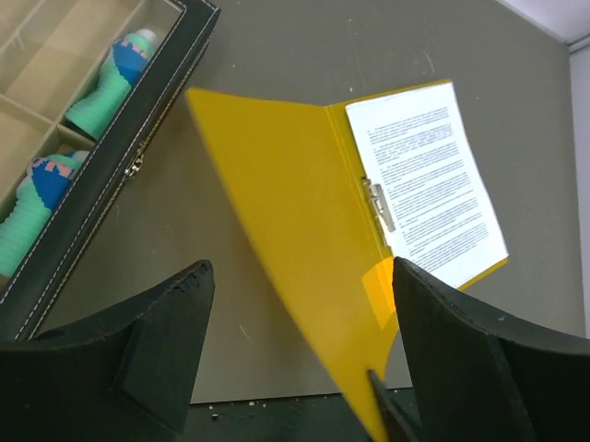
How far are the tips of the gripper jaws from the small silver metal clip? 36.3 cm
